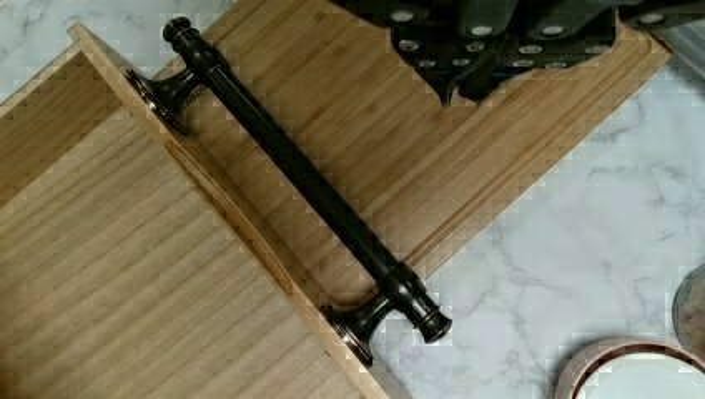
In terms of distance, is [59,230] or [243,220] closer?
[243,220]

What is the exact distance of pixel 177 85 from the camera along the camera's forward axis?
0.41 metres

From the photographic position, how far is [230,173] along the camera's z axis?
44.5 cm

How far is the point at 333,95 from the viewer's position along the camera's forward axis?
0.45m

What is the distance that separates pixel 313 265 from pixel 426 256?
94 millimetres

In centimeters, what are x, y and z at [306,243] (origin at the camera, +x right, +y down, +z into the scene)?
(-4.5, 4.2, 43.1)

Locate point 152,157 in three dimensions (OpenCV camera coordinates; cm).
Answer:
(-17.9, -3.2, 44.3)

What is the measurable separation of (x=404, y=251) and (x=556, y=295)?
0.13m

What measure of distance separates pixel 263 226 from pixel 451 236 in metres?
0.15

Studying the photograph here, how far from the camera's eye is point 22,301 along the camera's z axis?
17.15 inches

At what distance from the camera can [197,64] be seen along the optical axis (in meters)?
0.41

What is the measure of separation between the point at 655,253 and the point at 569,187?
0.09 meters

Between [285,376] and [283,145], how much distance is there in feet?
0.61

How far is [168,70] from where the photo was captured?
0.47m

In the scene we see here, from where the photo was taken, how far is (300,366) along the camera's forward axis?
1.359 ft

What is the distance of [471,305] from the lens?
16.75 inches

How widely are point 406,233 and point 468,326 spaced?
0.301ft

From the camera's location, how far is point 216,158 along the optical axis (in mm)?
445

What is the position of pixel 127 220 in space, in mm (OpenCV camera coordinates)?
(-198, 22, 437)
